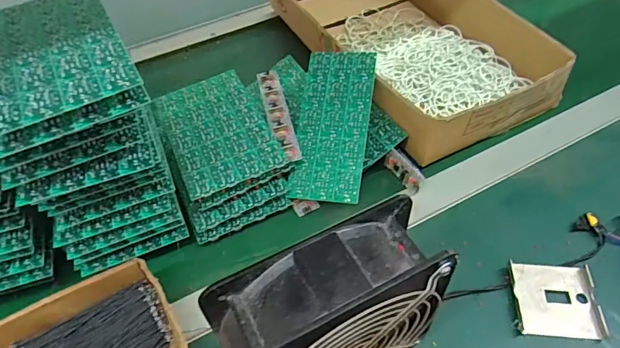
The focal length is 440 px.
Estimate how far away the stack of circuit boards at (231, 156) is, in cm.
49.4
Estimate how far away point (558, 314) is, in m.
0.376
